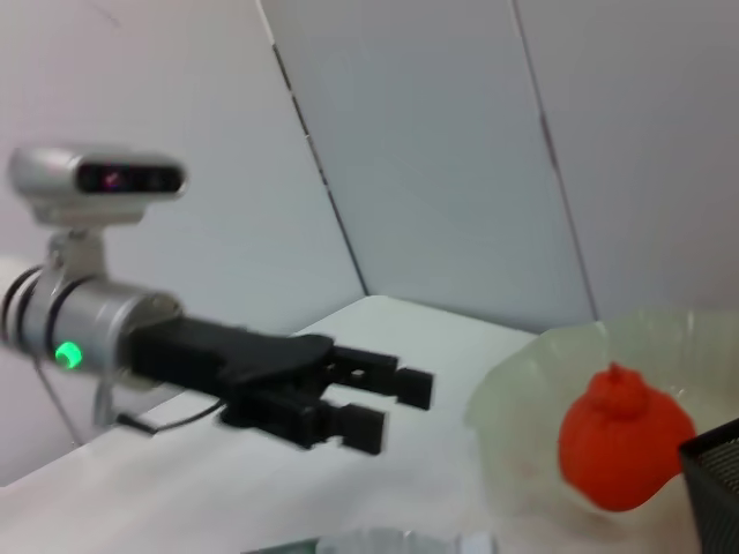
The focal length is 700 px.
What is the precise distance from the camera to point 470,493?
1.610 feet

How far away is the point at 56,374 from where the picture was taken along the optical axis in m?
0.818

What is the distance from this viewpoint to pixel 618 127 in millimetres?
507

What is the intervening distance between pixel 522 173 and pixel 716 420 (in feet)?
0.834

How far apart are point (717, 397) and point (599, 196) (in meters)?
0.171

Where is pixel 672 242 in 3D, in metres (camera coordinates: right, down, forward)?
(0.215, -0.026, 0.513)

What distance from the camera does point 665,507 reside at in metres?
0.364

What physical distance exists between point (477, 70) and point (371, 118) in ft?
0.630

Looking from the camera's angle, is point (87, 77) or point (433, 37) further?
point (87, 77)

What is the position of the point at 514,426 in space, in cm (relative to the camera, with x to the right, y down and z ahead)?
(9.6, 10.3, 48.9)

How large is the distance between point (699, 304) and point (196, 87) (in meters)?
0.598

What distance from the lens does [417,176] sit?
0.745 m

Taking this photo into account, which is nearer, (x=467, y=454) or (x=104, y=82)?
(x=467, y=454)

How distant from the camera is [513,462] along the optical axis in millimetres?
456

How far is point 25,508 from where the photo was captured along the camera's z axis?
2.297 feet

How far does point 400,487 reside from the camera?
0.524 metres

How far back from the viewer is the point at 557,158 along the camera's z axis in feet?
1.870

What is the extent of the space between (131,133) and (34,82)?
0.108 meters

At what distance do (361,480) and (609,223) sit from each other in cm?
28.1

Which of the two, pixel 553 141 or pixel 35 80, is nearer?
pixel 553 141

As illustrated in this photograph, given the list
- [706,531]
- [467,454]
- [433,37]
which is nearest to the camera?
[706,531]

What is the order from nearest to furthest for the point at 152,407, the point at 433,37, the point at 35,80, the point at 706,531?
the point at 706,531
the point at 433,37
the point at 35,80
the point at 152,407

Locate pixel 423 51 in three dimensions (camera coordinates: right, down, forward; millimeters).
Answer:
(42, -209, 645)
